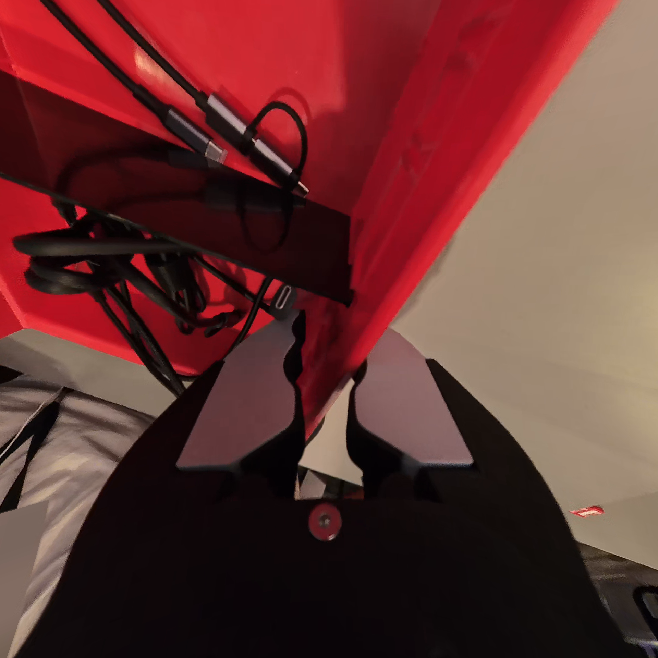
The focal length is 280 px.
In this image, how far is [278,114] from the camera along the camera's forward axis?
130mm

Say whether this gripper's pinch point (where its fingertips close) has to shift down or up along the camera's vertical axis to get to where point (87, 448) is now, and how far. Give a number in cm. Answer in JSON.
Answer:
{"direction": "down", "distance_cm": 16.6}

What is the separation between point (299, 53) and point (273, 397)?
0.463 feet

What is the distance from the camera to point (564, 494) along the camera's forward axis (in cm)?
33.6

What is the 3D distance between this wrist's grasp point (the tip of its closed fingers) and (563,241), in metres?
0.133

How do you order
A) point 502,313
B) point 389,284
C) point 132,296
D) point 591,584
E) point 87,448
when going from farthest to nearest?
point 87,448 → point 132,296 → point 502,313 → point 389,284 → point 591,584

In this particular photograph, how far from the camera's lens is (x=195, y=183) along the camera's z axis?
0.400ft

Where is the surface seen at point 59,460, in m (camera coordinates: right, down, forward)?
(-0.345, 0.168, 0.353)

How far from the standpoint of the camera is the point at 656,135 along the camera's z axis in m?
0.115

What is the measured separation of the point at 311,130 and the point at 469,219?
0.093 meters

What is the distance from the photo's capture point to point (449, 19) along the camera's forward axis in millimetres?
88

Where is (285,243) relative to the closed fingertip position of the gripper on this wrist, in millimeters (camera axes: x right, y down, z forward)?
(-17, -28, -32)

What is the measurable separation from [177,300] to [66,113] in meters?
0.100

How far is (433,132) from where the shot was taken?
0.076 meters

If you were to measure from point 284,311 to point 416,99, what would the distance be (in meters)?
0.092

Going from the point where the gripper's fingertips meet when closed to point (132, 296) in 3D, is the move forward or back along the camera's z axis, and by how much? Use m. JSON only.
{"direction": "forward", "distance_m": 0.071}

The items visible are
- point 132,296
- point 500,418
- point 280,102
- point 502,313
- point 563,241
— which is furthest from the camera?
point 500,418

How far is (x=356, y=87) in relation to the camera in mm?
120

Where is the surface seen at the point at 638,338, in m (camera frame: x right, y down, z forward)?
(0.202, 0.006, 0.180)

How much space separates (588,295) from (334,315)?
16.1cm

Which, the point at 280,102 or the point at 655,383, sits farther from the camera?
the point at 655,383

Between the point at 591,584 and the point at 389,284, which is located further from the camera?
the point at 389,284

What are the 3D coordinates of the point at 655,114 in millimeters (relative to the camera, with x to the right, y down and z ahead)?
(131, -86, 111)

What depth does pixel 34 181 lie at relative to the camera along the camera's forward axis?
8.9 centimetres

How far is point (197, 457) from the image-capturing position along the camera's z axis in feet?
0.213

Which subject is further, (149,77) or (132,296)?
(132,296)

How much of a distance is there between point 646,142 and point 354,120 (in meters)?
0.125
